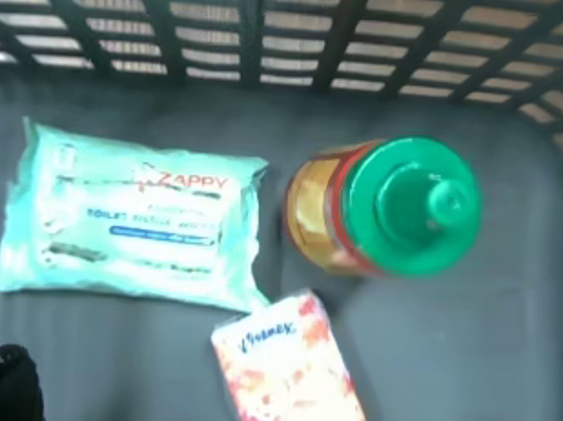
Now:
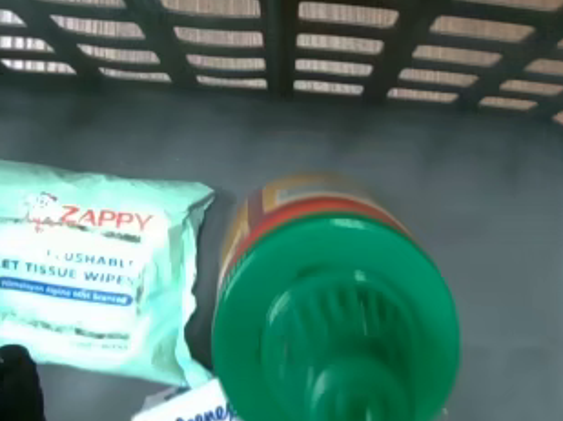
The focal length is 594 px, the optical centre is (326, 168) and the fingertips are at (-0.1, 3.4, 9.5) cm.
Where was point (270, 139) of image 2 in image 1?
[308, 125]
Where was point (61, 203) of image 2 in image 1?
[158, 169]
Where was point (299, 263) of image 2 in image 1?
[394, 161]
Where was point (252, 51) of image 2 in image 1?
[312, 56]
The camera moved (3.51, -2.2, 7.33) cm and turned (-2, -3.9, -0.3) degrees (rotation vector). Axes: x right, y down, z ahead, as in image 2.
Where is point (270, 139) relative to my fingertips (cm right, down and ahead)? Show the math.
Match in image 1: (308, 125)
Lens distortion: small
Without the rotation = (308, 125) rotated by (2, 3.9, 0.3) degrees = (349, 104)
Shift in x = 349 - 270 = 79 px
Pixels from centre = 349 - 326 = 23 px
Depth = (focal length * move right - pixels from centre * move ahead) / shift = (594 * 3.51 - 23 * 7.33) / 79 = (2084.94 - 168.59) / 79 = 1916.35 / 79 = 24.3 cm
Right of the camera = (x - centre x) * depth / focal length = (270 - 326) * 24.3 / 594 = -2.3 cm
Down from the camera = (y - centre y) * depth / focal length = (139 - 168) * 24.3 / 594 = -1.2 cm
Offset = (right, down, depth) - fingertips = (-2.3, -1.2, 24.3) - (-0.1, 3.4, 9.5) = (-2.2, -4.6, 14.8) cm
Would closing now pinch that exact spot? no
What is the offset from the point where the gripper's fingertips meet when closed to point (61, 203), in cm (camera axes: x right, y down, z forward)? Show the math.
Match in image 1: (158, 169)
Lens distortion: small
Without the rotation = (158, 169) rotated by (2, 3.9, 0.3) degrees = (201, 148)
Shift in x = 201 - 61 = 140 px
Pixels from centre = 201 - 326 = -125 px
Depth = (focal length * move right - pixels from centre * move ahead) / shift = (594 * 3.51 - (-125) * 7.33) / 140 = (2084.94 - (-916.25)) / 140 = 3001.19 / 140 = 21.4 cm
Right of the camera = (x - centre x) * depth / focal length = (61 - 326) * 21.4 / 594 = -9.5 cm
Down from the camera = (y - centre y) * depth / focal length = (203 - 168) * 21.4 / 594 = 1.3 cm
Offset = (right, down, depth) - fingertips = (-9.5, 1.3, 21.4) - (-0.1, 3.4, 9.5) = (-9.4, -2.1, 11.9) cm
Would closing now pinch that exact spot? no
